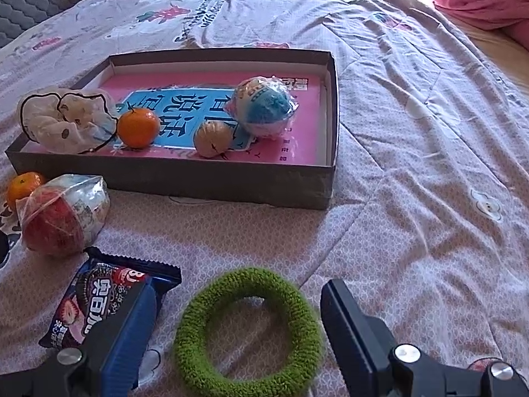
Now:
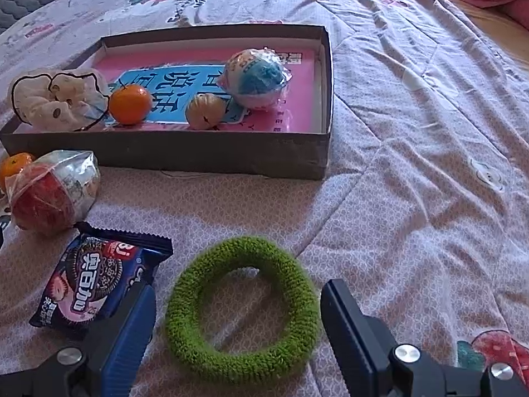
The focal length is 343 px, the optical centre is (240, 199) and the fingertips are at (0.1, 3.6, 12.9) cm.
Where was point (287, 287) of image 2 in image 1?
[292, 318]
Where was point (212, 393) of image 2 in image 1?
out of view
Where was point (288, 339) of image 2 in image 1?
[291, 367]
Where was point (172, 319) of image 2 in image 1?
[181, 346]
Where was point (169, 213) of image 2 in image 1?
[177, 240]
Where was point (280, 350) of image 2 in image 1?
[284, 378]
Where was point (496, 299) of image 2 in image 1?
[491, 328]
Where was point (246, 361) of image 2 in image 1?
[251, 387]
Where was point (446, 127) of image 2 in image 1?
[447, 157]
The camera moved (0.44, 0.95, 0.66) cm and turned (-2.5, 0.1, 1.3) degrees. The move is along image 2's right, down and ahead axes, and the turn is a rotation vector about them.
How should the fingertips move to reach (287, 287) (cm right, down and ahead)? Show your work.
In image 1: (292, 318)
Lens distortion: too large to triangulate
Depth by eye ≈ 15.9 cm
Right of the camera ≈ 2.3 cm
Down from the camera ≈ 4.2 cm
Offset = (right, down, depth) - fingertips = (2.3, 4.2, 15.9) - (0.1, 3.6, 12.9) = (2.2, 0.6, 3.0) cm
Is that point where the fingertips would close? no
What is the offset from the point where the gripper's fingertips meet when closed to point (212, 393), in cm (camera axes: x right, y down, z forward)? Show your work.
In image 1: out of view, so can't triangulate
Depth by eye ≈ 14.3 cm
Right of the camera ≈ -1.3 cm
Down from the camera ≈ 9.2 cm
Offset = (right, down, depth) - fingertips = (-1.3, 9.2, 14.3) - (0.1, 3.6, 12.9) = (-1.4, 5.6, 1.4) cm
Is that point where the fingertips would close? no
